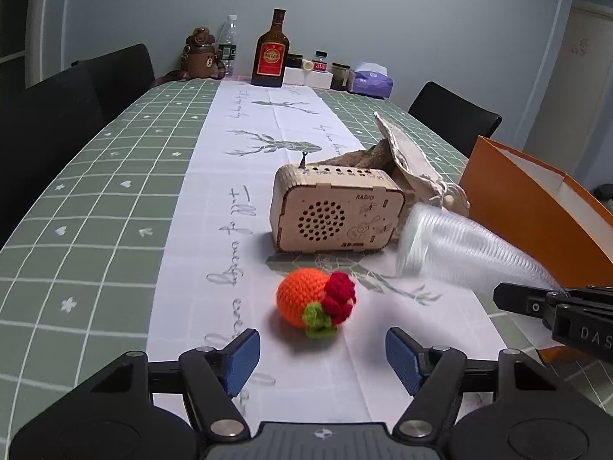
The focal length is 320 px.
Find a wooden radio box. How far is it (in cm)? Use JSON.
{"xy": [336, 214], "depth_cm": 27.3}
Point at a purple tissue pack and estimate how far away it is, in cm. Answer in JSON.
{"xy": [371, 82], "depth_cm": 98.9}
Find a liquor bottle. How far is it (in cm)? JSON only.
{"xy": [270, 54], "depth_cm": 79.4}
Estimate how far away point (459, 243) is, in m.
0.193
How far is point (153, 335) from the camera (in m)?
0.195
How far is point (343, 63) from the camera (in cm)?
100.2
